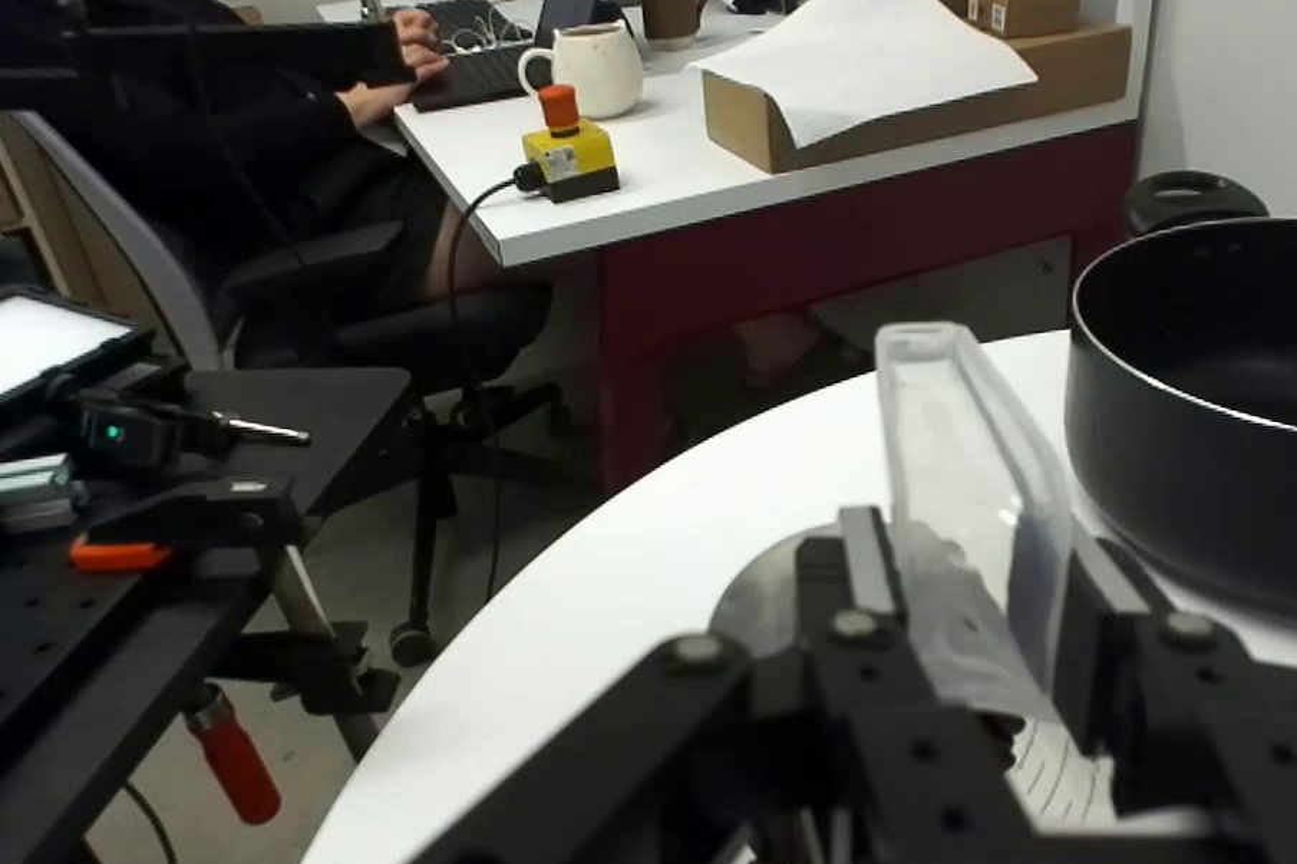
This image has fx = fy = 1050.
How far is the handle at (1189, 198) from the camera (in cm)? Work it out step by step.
True size ≈ 7.9 cm
Endpoints: (1123, 209), (1247, 189)
Size in the image = √((1247 - 1123)² + (209 - 189)²) = 126 px
Depth = focal length · true size / size in the image = 1050 · 7.9 / 126 = 65.8 cm
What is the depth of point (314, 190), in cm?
131.9
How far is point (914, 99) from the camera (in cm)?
104.3
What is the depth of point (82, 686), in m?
0.40
